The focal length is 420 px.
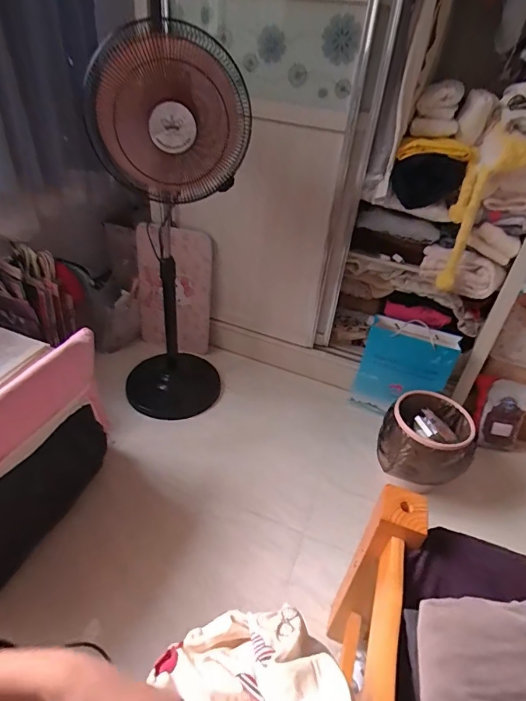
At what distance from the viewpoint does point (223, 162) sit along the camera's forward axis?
0.920 metres

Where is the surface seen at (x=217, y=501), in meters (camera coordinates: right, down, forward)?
(-0.129, 0.426, 1.177)

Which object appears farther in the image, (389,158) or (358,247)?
(358,247)

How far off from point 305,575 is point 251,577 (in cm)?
13.3

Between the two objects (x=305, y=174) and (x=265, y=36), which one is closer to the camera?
(x=265, y=36)

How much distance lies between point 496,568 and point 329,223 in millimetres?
1009

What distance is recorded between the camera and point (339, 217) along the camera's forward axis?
1.287 meters

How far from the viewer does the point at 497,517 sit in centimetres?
121.9

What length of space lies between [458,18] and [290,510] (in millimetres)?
1435

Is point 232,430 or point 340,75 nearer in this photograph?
point 340,75

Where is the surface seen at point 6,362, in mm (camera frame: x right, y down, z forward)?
(-691, 32, 1121)

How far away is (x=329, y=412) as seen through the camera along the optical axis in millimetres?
1490

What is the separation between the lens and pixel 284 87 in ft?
3.594

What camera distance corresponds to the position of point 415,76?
105.0 centimetres

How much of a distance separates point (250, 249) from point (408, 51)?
2.271 ft

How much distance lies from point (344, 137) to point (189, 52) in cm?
43.2

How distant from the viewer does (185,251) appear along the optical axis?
1.456 meters

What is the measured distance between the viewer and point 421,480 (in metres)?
1.089

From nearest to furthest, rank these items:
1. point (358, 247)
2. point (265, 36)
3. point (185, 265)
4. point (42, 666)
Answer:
point (42, 666) < point (265, 36) < point (358, 247) < point (185, 265)

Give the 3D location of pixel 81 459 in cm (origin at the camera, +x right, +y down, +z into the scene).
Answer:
(-42.8, 25.9, 98.6)

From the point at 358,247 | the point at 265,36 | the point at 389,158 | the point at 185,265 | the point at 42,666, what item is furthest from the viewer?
the point at 185,265

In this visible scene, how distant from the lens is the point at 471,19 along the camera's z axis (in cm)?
115.0

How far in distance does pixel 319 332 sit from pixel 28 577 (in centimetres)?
112.1
